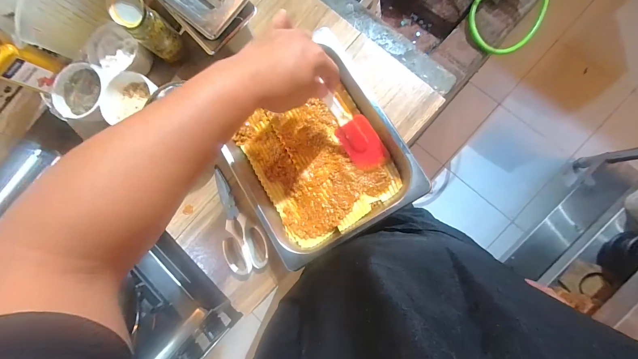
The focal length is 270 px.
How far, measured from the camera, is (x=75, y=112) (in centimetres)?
55.5

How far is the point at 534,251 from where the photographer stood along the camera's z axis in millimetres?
1171

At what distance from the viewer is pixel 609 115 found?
1.297 meters

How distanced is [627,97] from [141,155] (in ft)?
6.359

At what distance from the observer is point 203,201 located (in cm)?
53.3

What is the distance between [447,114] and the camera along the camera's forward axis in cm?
132.9

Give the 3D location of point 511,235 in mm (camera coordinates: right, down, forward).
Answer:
(875, 255, 1247)

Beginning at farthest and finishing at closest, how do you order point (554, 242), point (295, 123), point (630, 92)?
point (630, 92)
point (554, 242)
point (295, 123)

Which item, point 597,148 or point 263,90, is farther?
point 597,148

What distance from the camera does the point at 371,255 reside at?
11.70 inches

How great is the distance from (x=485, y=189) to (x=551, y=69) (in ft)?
2.249

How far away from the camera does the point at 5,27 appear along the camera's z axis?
0.483 meters

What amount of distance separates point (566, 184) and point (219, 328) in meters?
1.427

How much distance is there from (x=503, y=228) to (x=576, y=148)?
49.7cm

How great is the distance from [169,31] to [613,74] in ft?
6.092

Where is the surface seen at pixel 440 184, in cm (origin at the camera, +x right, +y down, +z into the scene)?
(56.8, 2.2, 127.9)

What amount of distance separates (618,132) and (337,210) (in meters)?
1.586

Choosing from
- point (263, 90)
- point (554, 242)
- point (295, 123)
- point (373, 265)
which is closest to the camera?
point (373, 265)

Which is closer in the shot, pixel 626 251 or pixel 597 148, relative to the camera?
pixel 626 251

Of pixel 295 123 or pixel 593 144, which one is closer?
pixel 295 123

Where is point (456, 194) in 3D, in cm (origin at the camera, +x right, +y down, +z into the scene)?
(67.4, 7.5, 134.6)

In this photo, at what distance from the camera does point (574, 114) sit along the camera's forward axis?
1363mm

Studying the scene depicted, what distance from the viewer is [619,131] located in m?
1.259
